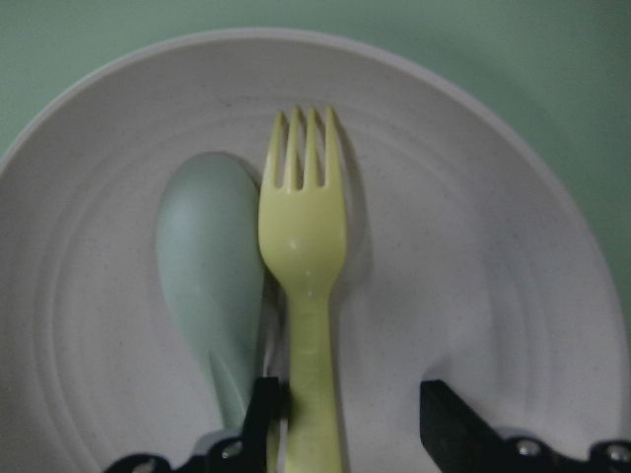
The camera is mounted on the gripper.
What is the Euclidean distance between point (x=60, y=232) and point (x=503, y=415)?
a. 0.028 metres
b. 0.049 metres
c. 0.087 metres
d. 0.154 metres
d.
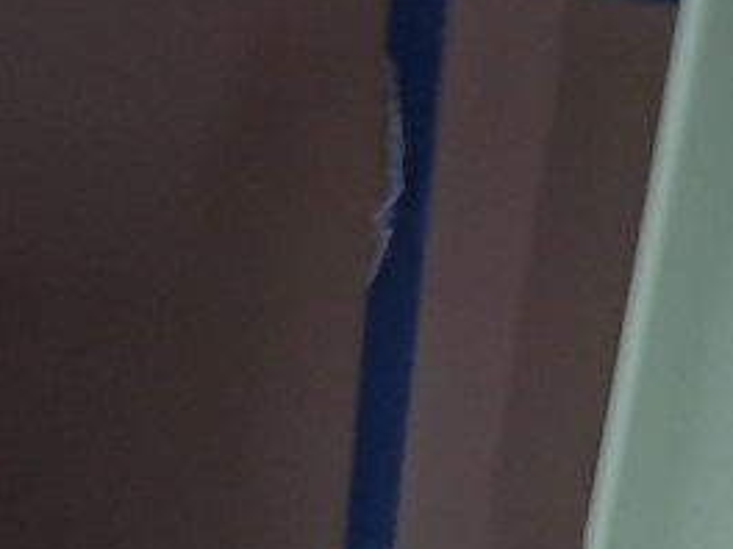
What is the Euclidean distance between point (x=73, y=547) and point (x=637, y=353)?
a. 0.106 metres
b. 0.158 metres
a.
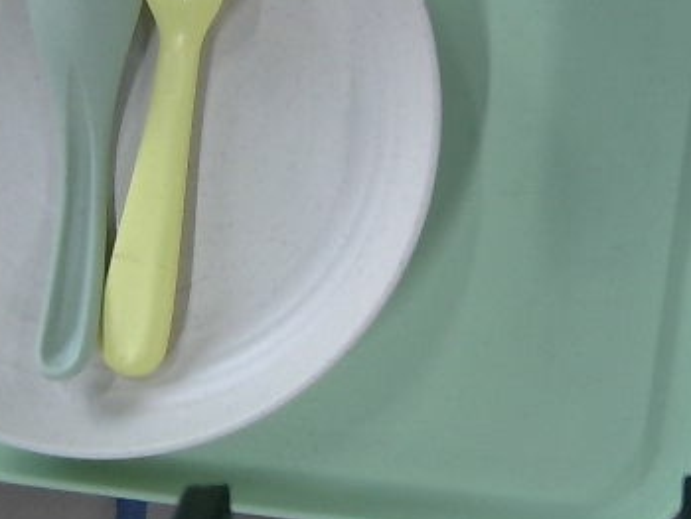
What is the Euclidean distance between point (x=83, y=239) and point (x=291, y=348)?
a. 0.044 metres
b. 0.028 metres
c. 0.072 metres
c.
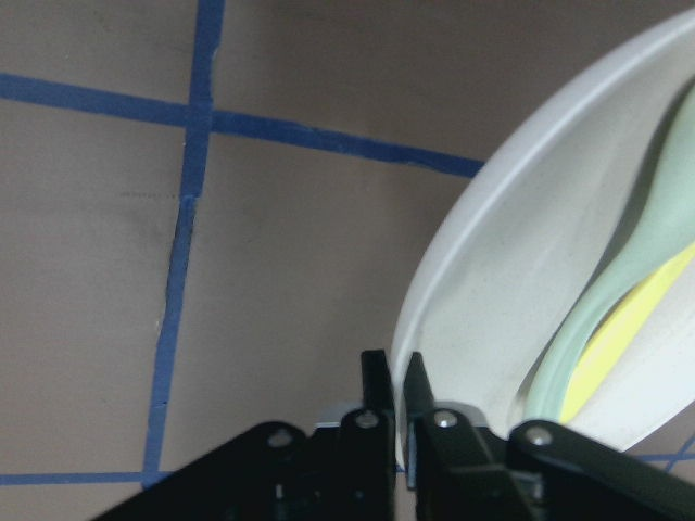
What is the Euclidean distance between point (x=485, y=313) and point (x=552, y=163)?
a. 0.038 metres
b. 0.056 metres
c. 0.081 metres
b.
